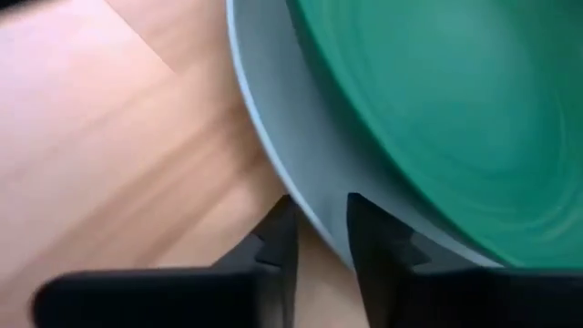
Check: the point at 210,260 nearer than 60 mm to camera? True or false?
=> False.
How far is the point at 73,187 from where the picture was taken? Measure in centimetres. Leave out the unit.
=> 8.7
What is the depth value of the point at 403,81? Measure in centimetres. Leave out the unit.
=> 13.8
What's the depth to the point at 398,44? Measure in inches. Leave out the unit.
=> 5.5
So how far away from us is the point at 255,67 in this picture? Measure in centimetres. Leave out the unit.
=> 10.5
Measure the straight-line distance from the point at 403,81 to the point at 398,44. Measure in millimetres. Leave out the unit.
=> 19
